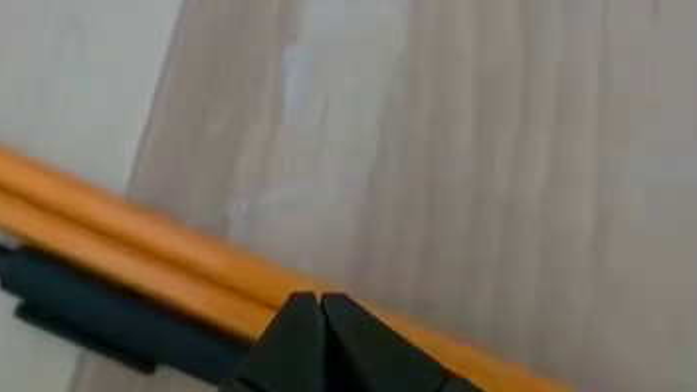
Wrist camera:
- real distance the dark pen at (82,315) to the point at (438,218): 2.8 inches
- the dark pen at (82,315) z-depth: 4.6 inches
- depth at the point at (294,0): 5.2 inches
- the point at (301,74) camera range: 5.1 inches
